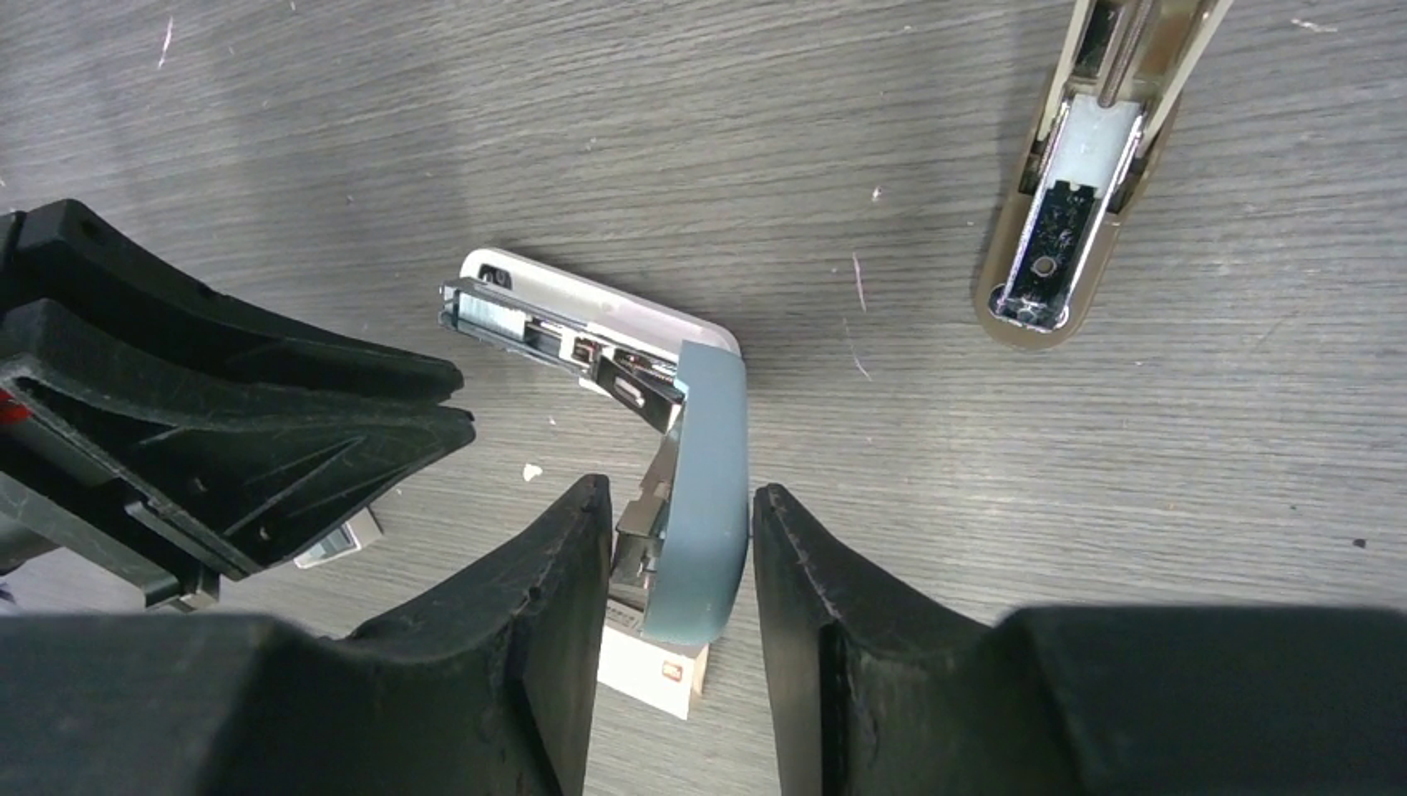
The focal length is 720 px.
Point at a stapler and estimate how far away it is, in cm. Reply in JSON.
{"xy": [1135, 40], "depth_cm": 12.9}
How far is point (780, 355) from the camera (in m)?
0.226
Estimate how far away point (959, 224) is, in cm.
19.2
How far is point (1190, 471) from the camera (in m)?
0.186
